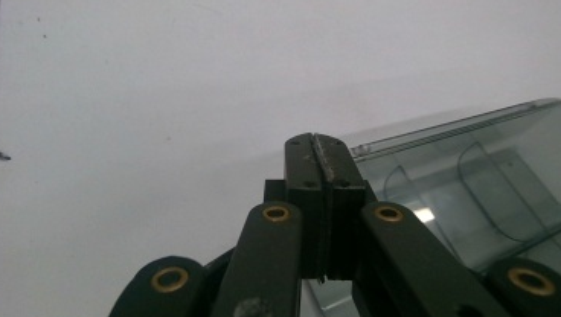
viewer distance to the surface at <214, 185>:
0.169 metres
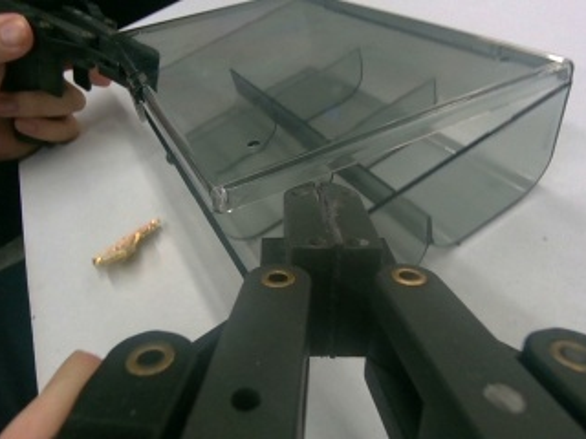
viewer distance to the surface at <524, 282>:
0.134 metres
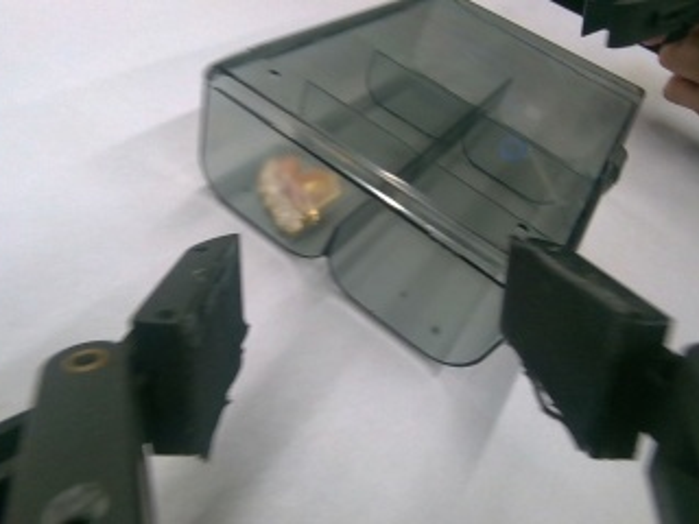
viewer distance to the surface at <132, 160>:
0.175 metres
